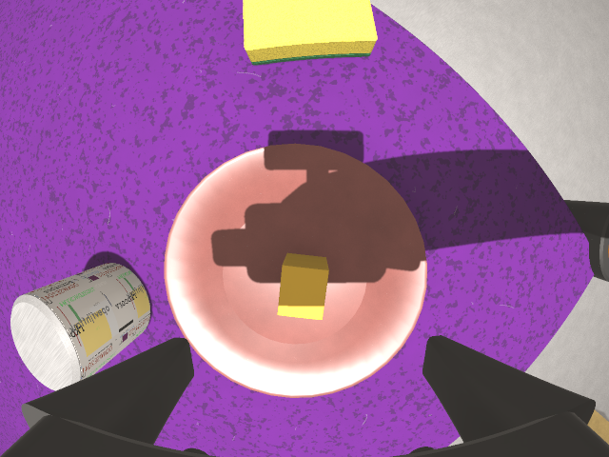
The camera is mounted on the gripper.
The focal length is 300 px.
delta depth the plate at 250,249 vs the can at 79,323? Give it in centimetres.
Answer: 8.1cm.
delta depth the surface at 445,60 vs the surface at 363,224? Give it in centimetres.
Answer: 55.5cm.
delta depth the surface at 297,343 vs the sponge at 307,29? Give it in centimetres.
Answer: 5.4cm.
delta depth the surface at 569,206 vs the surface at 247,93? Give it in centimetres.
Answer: 5.5cm.
